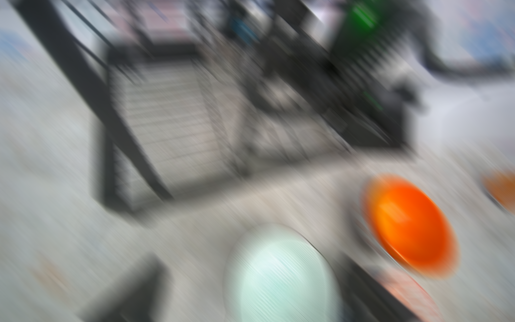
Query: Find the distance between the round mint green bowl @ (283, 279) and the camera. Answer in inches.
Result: 9.2 inches
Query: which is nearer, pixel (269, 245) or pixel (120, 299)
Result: pixel (120, 299)
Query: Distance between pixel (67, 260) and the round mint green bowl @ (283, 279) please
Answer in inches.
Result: 10.5 inches
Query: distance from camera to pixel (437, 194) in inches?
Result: 14.2 inches
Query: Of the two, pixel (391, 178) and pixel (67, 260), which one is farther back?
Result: pixel (391, 178)
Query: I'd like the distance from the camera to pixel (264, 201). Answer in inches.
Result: 11.4 inches
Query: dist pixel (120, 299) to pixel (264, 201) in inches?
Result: 9.2 inches
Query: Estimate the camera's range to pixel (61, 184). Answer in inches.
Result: 9.9 inches
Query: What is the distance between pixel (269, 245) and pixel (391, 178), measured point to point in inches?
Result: 11.7 inches
